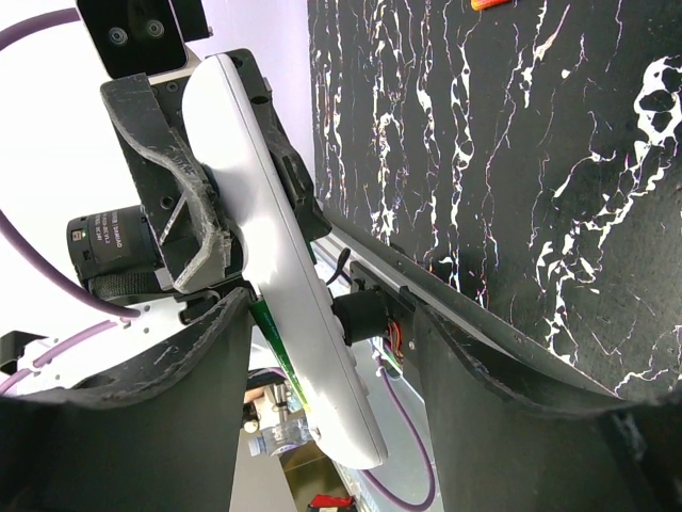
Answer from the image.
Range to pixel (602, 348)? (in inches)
approx. 10.9 in
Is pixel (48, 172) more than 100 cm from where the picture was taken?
no
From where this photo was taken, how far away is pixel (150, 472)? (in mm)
approx. 64 mm
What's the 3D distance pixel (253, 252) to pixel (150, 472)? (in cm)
approx. 7.5 cm
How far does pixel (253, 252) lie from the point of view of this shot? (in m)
approx. 0.130 m
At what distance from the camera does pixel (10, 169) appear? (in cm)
approx. 58.6 cm
